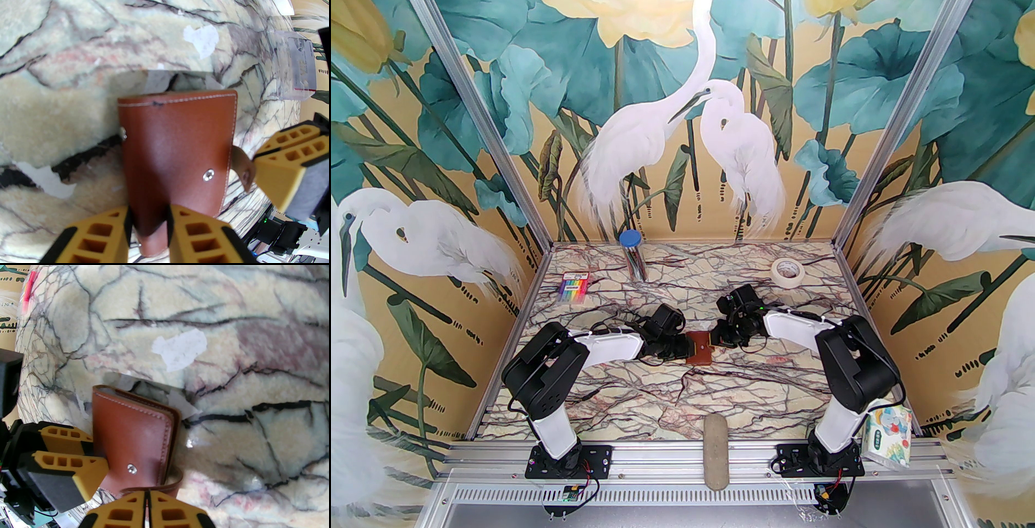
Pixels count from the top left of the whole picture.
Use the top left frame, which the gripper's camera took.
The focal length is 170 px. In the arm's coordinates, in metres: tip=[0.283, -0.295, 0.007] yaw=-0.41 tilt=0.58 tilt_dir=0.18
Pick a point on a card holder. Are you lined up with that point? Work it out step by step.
Card holder: pixel (177, 143)
Spot straight below the gripper: (140, 205)
Error right in the picture ~ 0.011 m
Error up in the picture ~ 0.040 m
Picture right, in the arm's axes = (cos(yaw), sin(yaw)) = (cos(-0.41), sin(-0.41)) = (0.917, -0.399)
Picture up, in the arm's axes = (-sin(yaw), cos(yaw)) = (0.399, 0.917)
Move = error right * picture right + error up * picture up = 0.011 * (0.917, -0.399) + 0.040 * (0.399, 0.917) = (0.026, 0.032) m
New position = tip + move = (0.283, -0.295) + (0.026, 0.032) = (0.309, -0.263) m
Distance to move = sqrt(0.026**2 + 0.032**2) = 0.041 m
Lined up (within 0.02 m)? 0.041 >= 0.02, so no
